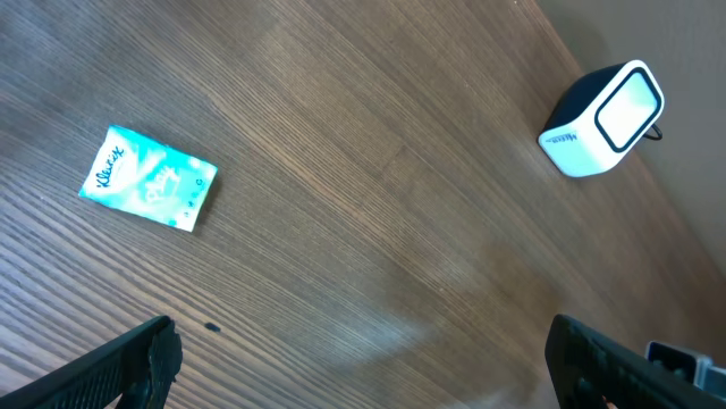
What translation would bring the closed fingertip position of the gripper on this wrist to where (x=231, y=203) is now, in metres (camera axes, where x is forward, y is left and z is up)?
(0.210, 0.109, 0.035)

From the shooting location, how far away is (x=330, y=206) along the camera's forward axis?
1.131ft

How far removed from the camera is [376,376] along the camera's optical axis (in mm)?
367

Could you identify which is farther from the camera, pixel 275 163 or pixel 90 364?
pixel 275 163

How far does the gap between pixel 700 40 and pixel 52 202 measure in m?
0.653

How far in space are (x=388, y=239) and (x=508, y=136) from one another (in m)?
0.206

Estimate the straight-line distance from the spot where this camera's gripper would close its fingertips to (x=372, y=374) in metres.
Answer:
0.301

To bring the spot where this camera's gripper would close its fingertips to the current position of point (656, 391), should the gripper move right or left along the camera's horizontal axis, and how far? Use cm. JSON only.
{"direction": "right", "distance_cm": 5.0}

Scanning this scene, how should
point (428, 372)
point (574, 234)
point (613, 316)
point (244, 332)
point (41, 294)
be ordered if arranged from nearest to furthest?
point (41, 294), point (244, 332), point (428, 372), point (574, 234), point (613, 316)

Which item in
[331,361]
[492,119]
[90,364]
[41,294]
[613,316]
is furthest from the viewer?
[613,316]

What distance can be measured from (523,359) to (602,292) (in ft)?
0.587

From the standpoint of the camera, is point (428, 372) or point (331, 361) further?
point (428, 372)

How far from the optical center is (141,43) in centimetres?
27.6

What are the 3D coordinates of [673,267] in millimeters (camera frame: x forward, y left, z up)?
(624, -531, -106)

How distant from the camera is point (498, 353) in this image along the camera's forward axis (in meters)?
0.442

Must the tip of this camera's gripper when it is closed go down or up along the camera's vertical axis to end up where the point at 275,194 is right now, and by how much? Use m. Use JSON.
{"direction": "up", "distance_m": 0.043}

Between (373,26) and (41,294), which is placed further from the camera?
(373,26)

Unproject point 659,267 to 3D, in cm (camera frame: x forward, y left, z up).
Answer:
(60.4, -49.1, -10.3)

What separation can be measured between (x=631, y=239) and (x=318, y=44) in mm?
549

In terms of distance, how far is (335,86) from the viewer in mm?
347

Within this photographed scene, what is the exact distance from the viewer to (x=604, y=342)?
0.075 m

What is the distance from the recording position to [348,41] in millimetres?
353

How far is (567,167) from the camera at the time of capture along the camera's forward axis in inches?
18.69

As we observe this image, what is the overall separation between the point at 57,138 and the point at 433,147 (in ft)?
1.062

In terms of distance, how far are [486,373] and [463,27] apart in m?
0.401

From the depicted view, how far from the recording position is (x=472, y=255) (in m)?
0.422

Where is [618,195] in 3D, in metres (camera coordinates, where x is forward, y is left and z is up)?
(0.550, -0.385, 0.014)
